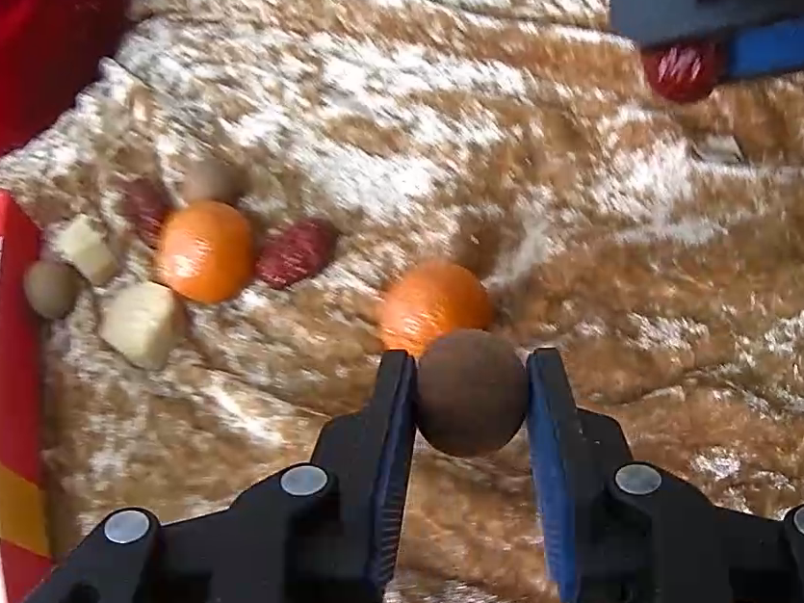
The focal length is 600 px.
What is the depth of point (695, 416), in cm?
17.1
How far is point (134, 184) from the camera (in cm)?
22.1
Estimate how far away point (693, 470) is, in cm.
16.1
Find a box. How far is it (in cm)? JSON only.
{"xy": [22, 372], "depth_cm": 17.1}
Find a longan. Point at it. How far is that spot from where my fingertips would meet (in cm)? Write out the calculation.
Where the fingertips would meet: pixel (468, 368), depth ≈ 13.1 cm
Longan: pixel (472, 393), depth ≈ 10.6 cm
Ahead = object depth - fingertip depth = 10.6 - 13.1 = -2.5 cm
Right of the fingertips ≈ 0.1 cm
Down from the fingertips ≈ -0.2 cm
Total distance = √(ahead² + right² + down²) = √((-2.5)² + 0.1² + (-0.2)²) = 2.5 cm
